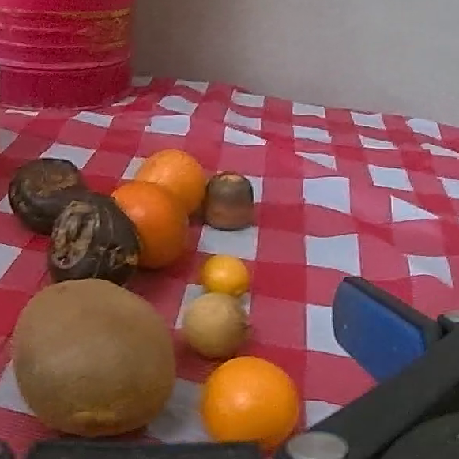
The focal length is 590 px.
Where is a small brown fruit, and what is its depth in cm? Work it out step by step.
Pixel: (231, 199)
Endpoints: (226, 231), (230, 172)
Apparent size = √((230 - 226)² + (231 - 172)²) = 59 px
Physical size ≈ 3.1 cm
Distance from the camera = focal length · physical size / apparent size = 590 · 3.1 / 59 = 31.0 cm
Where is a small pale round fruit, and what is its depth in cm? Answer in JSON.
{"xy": [213, 323], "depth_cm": 20.7}
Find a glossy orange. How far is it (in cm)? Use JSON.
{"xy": [250, 400], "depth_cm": 16.6}
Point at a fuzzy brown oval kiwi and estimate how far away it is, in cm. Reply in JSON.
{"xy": [94, 368], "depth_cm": 16.2}
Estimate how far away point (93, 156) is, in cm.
37.9
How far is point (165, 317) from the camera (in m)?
0.238
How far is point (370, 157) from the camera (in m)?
0.414
